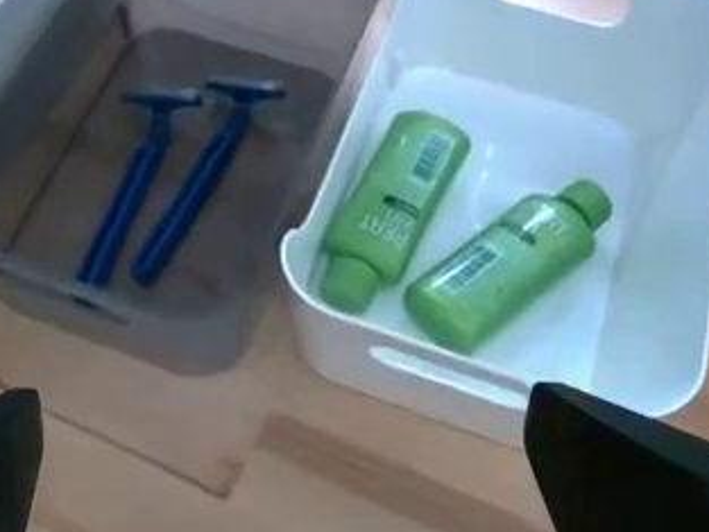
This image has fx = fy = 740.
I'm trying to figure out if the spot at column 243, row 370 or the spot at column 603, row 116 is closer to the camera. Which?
spot at column 243, row 370
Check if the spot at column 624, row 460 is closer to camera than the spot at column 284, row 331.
Yep
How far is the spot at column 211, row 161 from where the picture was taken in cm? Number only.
34.5
